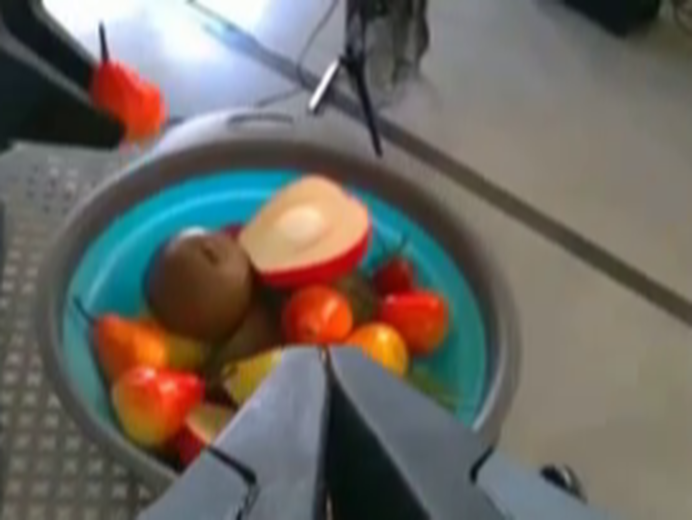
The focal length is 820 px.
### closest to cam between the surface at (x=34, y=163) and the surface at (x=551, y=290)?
the surface at (x=34, y=163)

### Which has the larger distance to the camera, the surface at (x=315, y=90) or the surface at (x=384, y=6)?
the surface at (x=315, y=90)

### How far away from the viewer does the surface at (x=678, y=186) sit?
2.22 m

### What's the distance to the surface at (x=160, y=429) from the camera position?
0.31 m

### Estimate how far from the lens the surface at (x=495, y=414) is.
0.32 m

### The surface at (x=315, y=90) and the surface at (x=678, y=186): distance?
0.98 m

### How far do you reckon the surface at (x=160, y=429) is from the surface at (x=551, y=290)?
1.65 m

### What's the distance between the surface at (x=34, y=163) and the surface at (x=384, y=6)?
1.59 m

